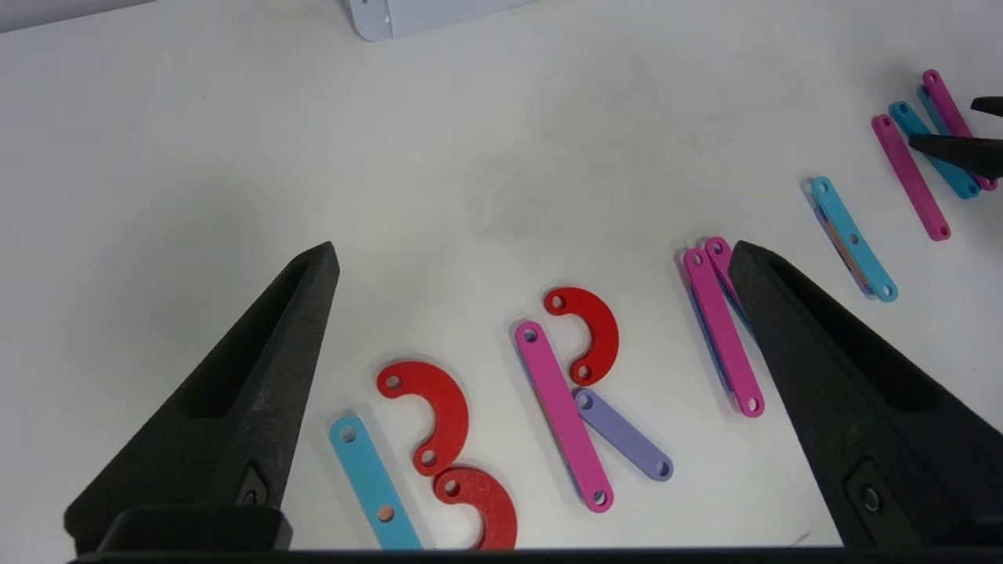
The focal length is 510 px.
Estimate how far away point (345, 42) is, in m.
0.356
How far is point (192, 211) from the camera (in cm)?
30.7
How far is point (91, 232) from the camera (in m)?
0.292
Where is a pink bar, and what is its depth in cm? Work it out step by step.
Pixel: (917, 190)
Opposite edges: (878, 116), (943, 239)
Size in the image = √((943 − 878)² + (239 − 116)²) = 139 px
Actual size ≈ 12.6 cm
Depth = focal length × actual size / size in the image = 510 × 12.6 / 139 = 46.2 cm
